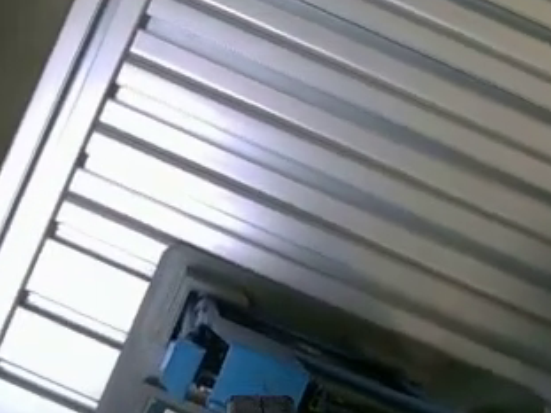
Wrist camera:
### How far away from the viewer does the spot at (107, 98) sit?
roughly 36.4 cm

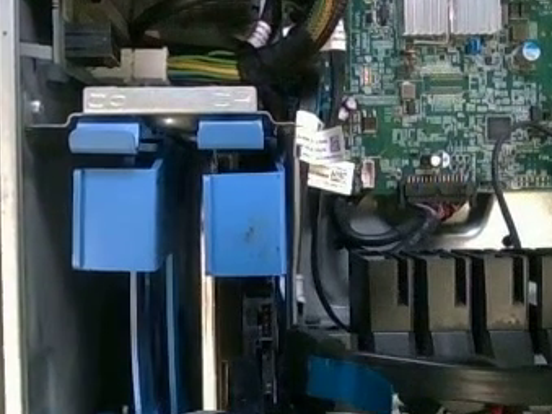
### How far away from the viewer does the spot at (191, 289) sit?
roughly 20.8 cm

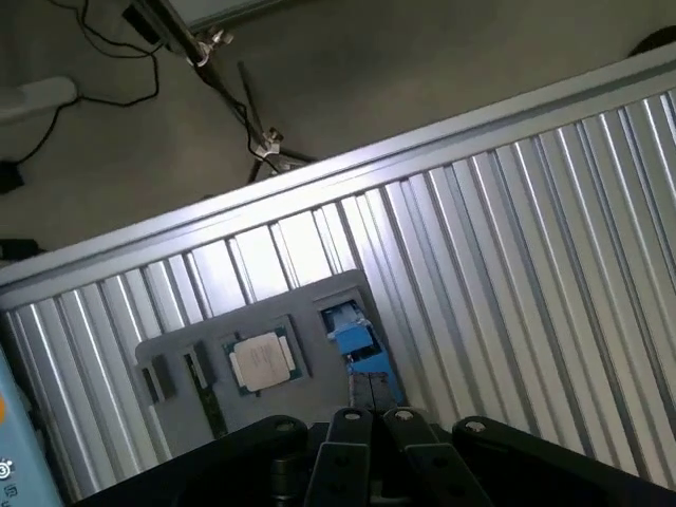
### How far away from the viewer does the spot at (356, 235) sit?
roughly 35.9 cm

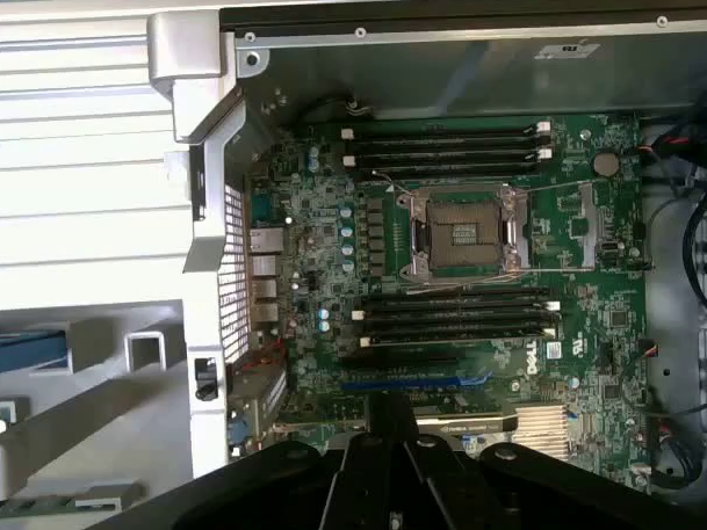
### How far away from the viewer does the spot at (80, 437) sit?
roughly 31.2 cm

